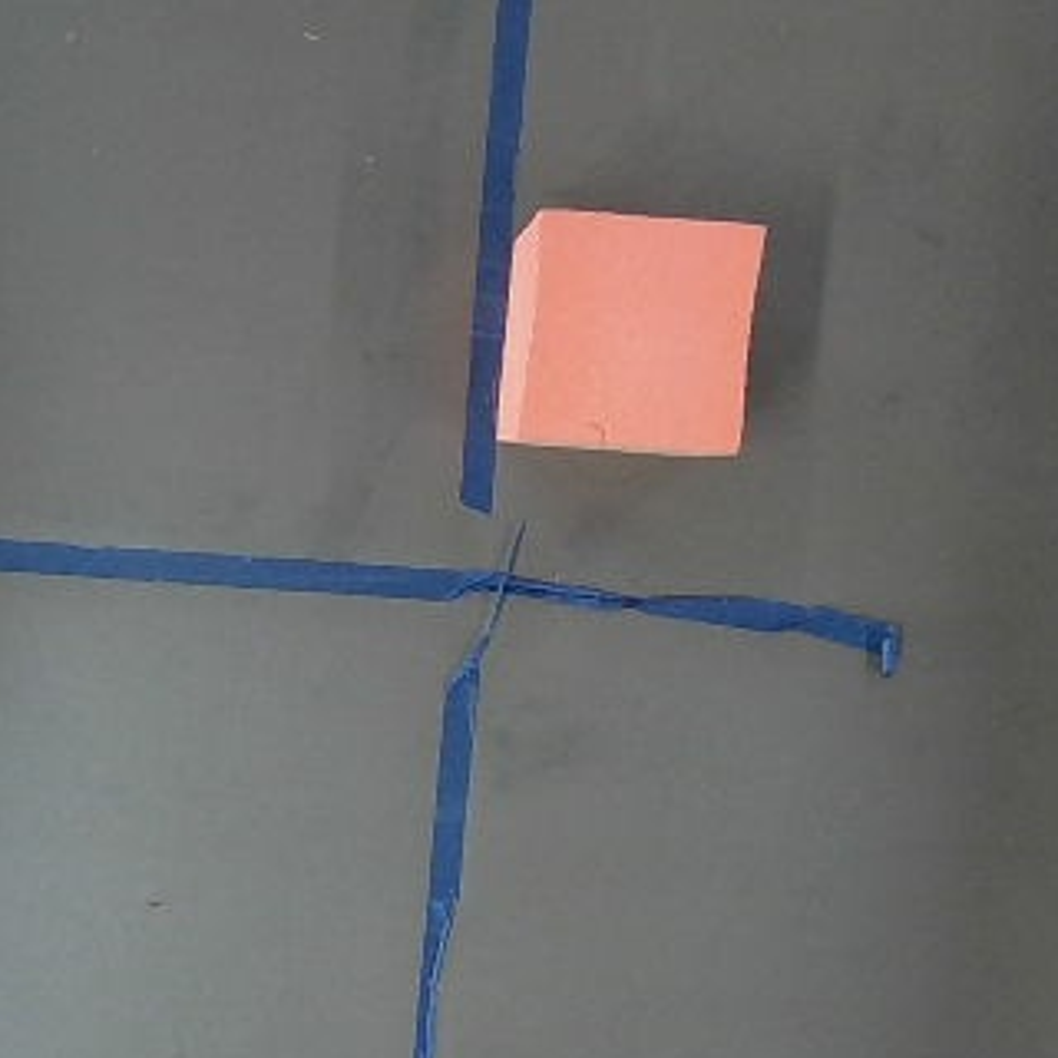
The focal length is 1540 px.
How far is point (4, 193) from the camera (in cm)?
46.4
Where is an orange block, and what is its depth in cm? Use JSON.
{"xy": [633, 305], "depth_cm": 40.9}
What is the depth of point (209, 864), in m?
0.494
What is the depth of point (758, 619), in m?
0.479
